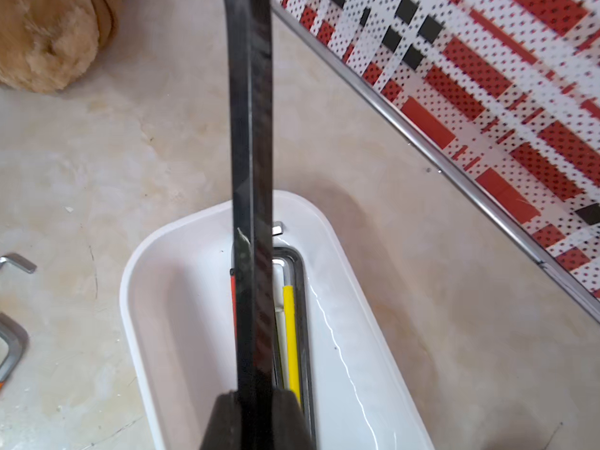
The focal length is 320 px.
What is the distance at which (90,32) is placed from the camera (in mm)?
275

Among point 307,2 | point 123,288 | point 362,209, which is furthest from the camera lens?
point 307,2

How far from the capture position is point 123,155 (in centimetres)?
31.5

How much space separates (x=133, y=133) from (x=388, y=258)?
29.5cm

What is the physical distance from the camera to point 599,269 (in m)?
0.38

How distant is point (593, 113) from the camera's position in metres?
0.30

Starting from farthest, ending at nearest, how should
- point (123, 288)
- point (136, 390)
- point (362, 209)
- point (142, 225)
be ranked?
point (362, 209)
point (142, 225)
point (136, 390)
point (123, 288)

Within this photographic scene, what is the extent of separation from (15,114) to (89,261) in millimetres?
181

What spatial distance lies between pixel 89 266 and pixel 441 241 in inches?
14.01

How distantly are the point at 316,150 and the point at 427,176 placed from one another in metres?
0.13

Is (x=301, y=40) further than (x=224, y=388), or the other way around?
(x=301, y=40)

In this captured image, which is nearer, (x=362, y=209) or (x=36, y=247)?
(x=36, y=247)

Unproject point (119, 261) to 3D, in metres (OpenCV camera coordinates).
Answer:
(-0.169, 0.032, 0.278)

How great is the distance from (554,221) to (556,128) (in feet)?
0.33

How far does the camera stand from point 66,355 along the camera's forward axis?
0.793ft

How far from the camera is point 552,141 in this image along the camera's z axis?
1.112 ft

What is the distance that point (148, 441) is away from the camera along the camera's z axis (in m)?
0.24

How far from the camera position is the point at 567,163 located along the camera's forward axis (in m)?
0.34

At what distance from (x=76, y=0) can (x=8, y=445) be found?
1.186ft

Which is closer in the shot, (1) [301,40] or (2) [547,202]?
(2) [547,202]

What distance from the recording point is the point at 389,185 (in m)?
0.38

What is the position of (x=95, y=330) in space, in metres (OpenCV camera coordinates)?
(-0.179, 0.087, 0.253)

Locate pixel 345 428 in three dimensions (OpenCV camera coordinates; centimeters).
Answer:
(3.7, 16.1, 27.6)
